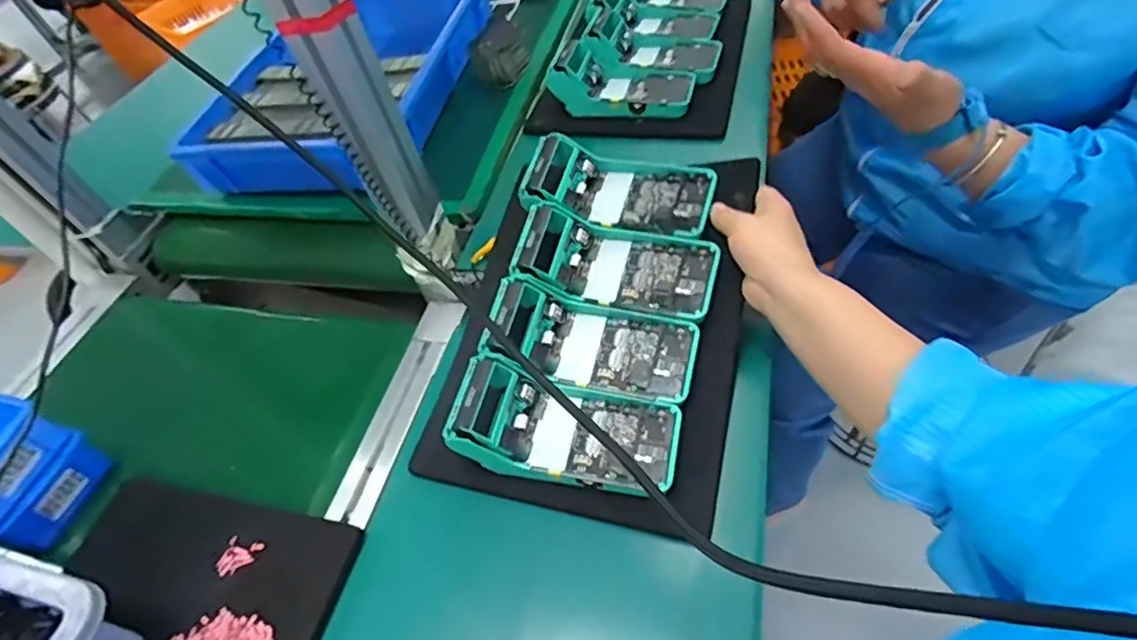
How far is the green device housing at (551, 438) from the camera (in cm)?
46.7
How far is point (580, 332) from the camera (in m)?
0.463
